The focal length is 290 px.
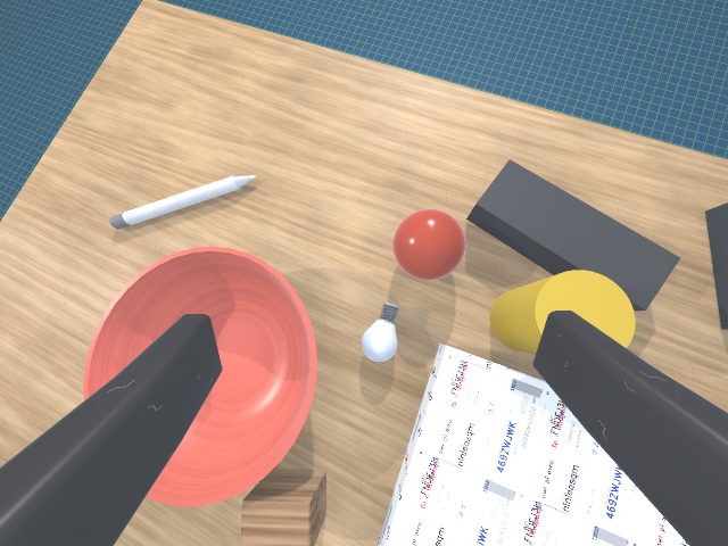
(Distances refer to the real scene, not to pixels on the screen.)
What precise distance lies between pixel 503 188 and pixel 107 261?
304mm

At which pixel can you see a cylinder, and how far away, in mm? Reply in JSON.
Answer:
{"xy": [562, 292], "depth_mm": 133}

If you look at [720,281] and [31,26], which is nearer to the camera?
[720,281]

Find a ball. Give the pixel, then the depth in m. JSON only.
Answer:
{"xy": [429, 245], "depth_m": 0.165}

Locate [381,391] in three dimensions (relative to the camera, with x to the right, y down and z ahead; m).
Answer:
(0.012, 0.079, 0.195)

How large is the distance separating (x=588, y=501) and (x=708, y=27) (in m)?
1.601

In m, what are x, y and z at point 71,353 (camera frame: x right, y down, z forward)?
(-0.226, 0.062, 0.225)

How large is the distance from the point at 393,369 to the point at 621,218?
0.187 metres

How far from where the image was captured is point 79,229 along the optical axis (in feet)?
0.805

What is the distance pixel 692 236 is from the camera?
19.2 centimetres

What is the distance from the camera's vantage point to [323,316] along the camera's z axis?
8.23 inches

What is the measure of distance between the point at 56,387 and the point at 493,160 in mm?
370

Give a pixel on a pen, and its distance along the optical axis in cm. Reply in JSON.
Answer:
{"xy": [180, 201], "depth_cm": 22.9}

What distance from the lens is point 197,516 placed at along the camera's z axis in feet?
0.633

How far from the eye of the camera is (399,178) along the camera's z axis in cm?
22.3

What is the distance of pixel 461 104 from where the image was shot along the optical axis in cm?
22.9

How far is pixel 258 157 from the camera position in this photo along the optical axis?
9.43 inches

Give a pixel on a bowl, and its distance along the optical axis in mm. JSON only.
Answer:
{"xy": [250, 361], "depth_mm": 204}

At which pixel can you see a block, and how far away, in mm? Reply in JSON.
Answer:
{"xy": [284, 509], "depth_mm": 154}

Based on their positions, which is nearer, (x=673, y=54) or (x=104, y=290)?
(x=104, y=290)

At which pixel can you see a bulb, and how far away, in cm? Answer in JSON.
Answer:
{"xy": [381, 336], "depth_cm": 18.0}

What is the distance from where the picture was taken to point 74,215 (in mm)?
249

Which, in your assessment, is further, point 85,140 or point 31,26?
point 31,26
